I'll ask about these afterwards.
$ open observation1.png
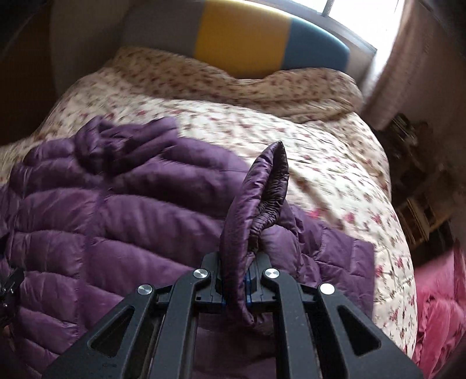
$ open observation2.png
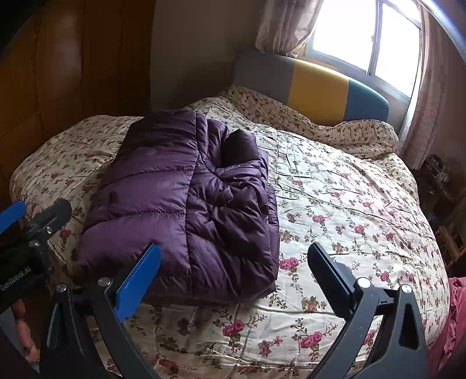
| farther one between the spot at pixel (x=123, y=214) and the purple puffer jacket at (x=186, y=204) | purple puffer jacket at (x=186, y=204) |
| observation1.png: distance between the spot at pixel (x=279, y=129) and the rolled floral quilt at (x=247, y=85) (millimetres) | 305 |
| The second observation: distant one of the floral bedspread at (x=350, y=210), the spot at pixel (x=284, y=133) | spot at pixel (x=284, y=133) |
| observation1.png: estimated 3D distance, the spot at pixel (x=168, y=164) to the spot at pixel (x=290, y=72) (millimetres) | 725 |
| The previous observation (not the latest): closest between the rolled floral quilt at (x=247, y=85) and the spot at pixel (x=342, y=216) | spot at pixel (x=342, y=216) |
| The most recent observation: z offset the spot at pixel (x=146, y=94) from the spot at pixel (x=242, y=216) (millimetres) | 1280 |
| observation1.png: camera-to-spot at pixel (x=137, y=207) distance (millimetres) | 180 |
